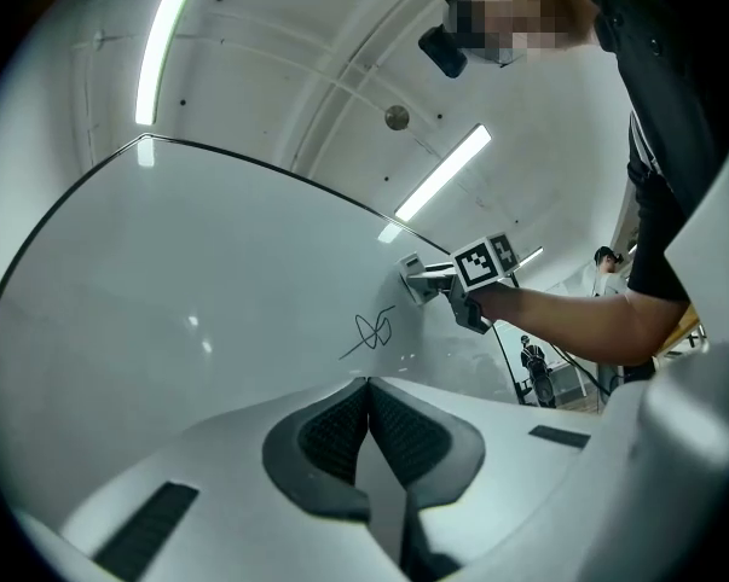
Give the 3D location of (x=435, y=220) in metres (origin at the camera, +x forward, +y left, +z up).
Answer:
(2.896, -1.220, 1.210)

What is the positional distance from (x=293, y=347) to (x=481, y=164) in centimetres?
319.2

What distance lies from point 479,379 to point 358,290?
0.410m

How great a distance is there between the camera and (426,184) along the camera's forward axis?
1607mm

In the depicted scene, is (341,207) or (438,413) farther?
(341,207)

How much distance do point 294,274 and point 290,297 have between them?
0.042 m

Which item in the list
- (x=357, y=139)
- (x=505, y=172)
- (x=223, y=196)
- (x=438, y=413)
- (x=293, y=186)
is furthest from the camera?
(x=505, y=172)

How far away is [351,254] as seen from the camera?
376mm

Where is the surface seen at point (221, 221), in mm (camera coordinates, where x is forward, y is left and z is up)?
(240, 230, 113)

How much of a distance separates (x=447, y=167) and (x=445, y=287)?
1771 millimetres

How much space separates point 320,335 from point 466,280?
23.1 centimetres

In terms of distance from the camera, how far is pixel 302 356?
0.220 metres

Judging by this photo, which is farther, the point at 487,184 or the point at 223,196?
the point at 487,184

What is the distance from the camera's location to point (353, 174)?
2.114 metres

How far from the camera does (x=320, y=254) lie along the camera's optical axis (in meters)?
0.329

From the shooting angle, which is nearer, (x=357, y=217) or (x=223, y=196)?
(x=223, y=196)

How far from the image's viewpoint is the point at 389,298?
373 millimetres

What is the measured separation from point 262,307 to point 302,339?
0.226 ft

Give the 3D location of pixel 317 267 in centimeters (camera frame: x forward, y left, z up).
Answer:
(30.9, 8.2, 4.1)

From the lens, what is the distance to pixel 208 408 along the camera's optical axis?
0.131m

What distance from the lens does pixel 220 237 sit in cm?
22.8

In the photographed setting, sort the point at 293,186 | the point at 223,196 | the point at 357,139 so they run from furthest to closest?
the point at 357,139 → the point at 293,186 → the point at 223,196

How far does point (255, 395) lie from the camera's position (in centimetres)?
16.6
